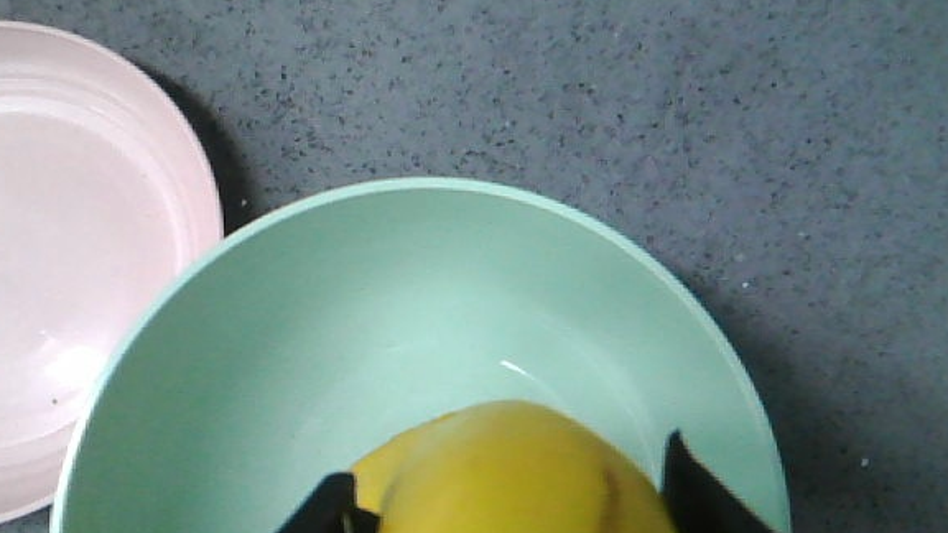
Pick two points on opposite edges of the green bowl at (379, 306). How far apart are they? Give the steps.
Physical size ≈ 18.4 cm
Opposite edges: (66, 467), (716, 329)
Apparent size = √((716 − 66)² + (467 − 329)²) = 664 px
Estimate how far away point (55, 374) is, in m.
0.32
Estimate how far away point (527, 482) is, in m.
0.09
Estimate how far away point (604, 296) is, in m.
0.26
